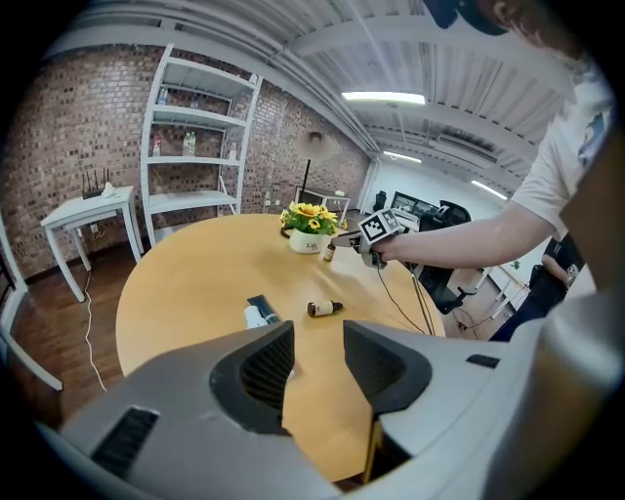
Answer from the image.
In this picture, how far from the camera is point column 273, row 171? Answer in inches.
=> Around 96.5 inches.
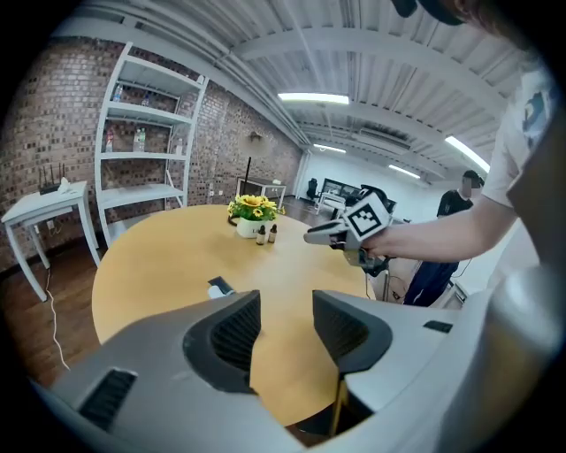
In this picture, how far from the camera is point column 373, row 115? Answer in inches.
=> Around 80.5 inches.
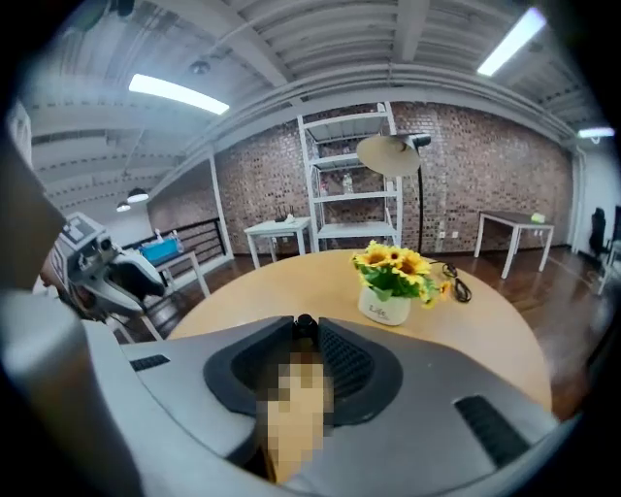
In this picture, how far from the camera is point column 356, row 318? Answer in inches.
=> Around 13.0 inches.
